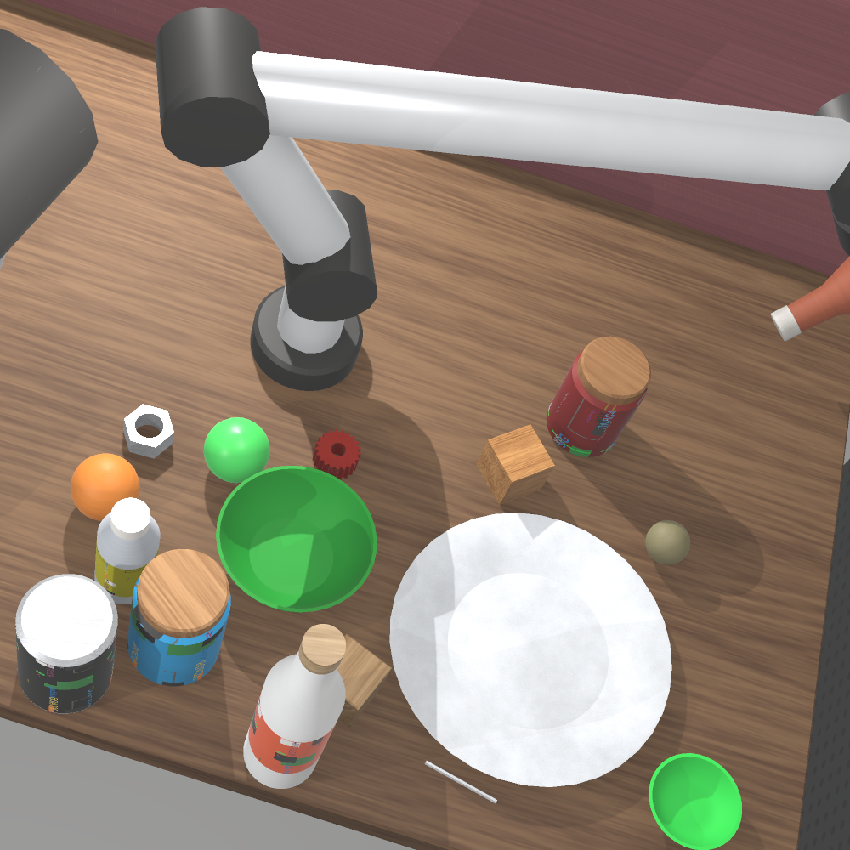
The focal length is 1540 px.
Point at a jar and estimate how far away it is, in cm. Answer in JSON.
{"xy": [598, 396], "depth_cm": 134.9}
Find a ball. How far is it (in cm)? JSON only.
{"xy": [103, 484], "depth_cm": 126.0}
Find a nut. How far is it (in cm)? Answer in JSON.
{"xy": [151, 419], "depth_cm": 134.9}
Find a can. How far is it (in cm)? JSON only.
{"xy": [65, 643], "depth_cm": 112.9}
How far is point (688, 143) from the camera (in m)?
1.189
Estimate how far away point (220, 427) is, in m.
1.314
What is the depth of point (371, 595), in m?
1.321
